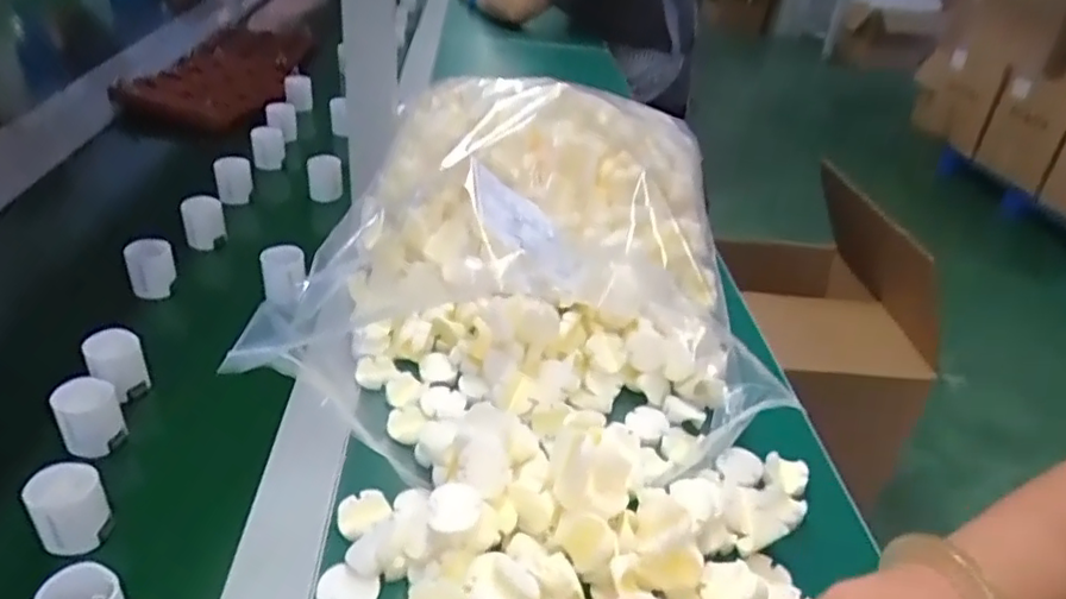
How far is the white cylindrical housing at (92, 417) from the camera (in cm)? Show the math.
Endpoints: (75, 377), (102, 457)
Real span ≈ 4.8 cm
Span in the image = √((102 − 75)² + (457 − 377)²) = 84 px
Focal length ≈ 720 px
Distance from the camera = focal length × real span / span in the image = 720 × 4.8 / 84 = 41.1 cm
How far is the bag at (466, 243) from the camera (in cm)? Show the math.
Endpoints: (219, 366), (768, 369)
Real span ≈ 39.2 cm
Span in the image = √((768 − 219)² + (369 − 366)²) = 549 px
Distance from the camera = focal length × real span / span in the image = 720 × 39.2 / 549 = 51.4 cm
